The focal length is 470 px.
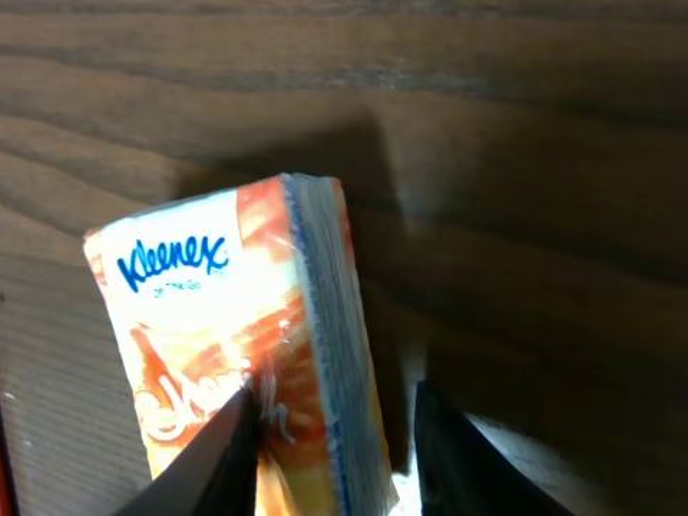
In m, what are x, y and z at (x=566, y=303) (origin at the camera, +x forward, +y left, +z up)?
(0.089, -0.042, -0.009)

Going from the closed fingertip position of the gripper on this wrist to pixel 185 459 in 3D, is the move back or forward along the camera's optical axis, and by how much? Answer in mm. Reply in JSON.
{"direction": "back", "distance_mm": 26}

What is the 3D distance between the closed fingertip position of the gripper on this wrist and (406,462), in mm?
24

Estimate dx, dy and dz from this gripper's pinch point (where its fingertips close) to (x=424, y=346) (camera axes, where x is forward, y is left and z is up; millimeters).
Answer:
(5, -21, 16)

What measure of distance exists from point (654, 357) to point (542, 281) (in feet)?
0.08

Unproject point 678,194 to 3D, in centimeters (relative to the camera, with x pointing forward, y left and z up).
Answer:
(8.0, -5.7, 1.1)

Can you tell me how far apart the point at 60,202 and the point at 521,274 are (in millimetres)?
125

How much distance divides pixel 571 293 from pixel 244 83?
0.269ft

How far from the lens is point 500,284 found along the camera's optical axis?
93 mm

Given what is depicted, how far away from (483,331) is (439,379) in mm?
14

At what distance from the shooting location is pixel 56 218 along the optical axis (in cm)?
13.4

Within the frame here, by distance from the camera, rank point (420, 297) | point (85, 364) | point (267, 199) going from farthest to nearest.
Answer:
1. point (85, 364)
2. point (420, 297)
3. point (267, 199)

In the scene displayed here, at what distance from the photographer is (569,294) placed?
0.291 ft

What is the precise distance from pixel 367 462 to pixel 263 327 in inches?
1.40

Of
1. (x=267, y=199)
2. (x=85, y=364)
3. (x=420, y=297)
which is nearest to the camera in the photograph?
(x=267, y=199)

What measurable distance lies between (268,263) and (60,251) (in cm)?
9.2

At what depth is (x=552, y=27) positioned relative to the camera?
0.08 m

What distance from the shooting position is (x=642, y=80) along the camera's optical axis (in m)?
0.08

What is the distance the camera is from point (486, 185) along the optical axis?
0.298 feet

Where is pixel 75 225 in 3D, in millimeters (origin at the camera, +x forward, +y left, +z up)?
(132, 78, 9)

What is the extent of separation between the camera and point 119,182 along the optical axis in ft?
0.40

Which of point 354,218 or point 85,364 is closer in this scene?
point 354,218

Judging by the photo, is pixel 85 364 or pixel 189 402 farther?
pixel 85 364

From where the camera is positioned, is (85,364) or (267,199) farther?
(85,364)

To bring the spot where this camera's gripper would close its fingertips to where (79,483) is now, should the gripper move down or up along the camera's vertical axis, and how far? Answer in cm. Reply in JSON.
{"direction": "down", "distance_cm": 4.0}

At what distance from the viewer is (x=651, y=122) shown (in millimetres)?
80

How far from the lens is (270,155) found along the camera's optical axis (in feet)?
0.35
